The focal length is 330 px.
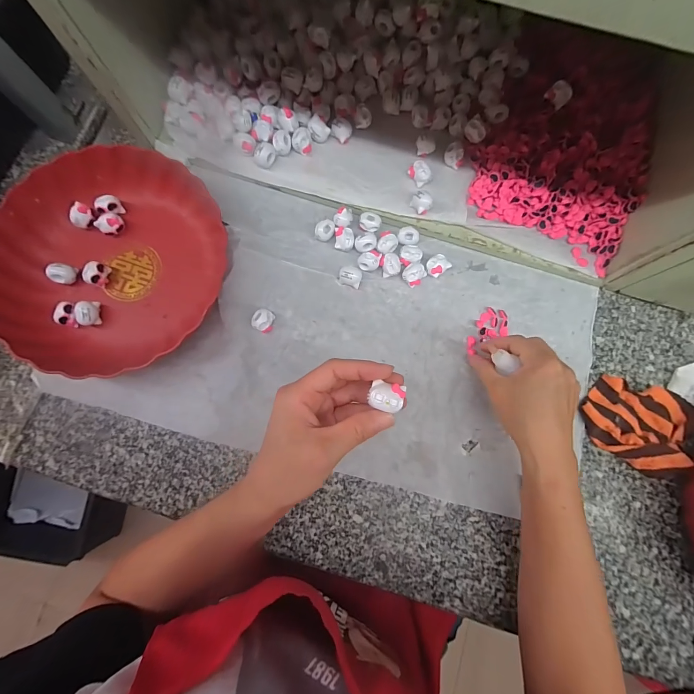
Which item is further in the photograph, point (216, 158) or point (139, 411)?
point (216, 158)

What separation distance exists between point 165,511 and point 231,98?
0.467 meters

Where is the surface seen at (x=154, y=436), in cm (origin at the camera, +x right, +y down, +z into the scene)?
(-20.7, 9.6, 35.0)

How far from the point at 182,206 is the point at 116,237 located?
0.085 m

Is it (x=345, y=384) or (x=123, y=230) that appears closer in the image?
(x=345, y=384)

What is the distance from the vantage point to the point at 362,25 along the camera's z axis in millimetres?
373

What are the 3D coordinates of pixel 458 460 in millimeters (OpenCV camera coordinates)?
(118, 121, 346)

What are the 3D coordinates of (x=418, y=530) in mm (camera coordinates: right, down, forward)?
(74, 190, 337)

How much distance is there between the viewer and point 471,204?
1.243ft

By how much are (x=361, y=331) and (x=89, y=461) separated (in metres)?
0.320

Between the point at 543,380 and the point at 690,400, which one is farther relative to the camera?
the point at 690,400

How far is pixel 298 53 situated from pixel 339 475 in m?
0.482

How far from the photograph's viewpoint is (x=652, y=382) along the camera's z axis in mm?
367

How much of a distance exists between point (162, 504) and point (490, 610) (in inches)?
13.74

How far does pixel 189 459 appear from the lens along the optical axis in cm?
34.6

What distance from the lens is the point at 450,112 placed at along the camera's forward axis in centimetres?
39.0

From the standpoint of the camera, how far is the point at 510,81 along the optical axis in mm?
396

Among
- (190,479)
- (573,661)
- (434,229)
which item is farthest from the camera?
(434,229)

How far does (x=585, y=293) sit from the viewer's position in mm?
381

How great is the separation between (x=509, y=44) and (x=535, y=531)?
532 millimetres

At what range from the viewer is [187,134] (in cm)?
38.4

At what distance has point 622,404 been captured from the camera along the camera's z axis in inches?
14.14

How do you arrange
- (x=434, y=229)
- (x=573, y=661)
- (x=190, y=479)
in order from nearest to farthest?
(x=573, y=661) → (x=190, y=479) → (x=434, y=229)
